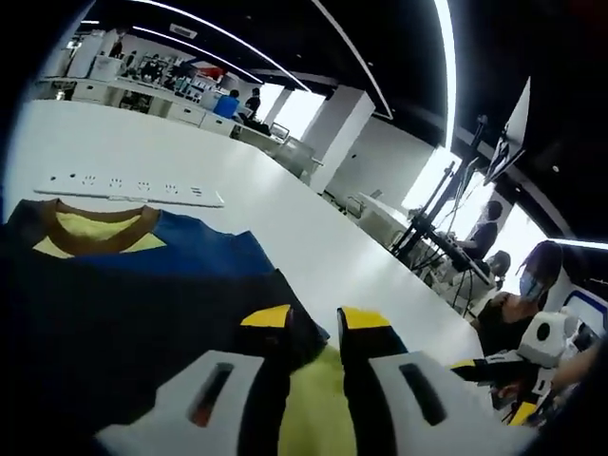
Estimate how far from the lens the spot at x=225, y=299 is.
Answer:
0.14 meters
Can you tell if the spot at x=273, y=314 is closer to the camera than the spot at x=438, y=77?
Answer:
yes
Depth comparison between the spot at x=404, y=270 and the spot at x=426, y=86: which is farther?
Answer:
the spot at x=426, y=86
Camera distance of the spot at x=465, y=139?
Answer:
2.78 meters
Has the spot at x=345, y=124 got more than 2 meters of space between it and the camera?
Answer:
yes
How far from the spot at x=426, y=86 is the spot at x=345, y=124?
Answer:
1.81 meters
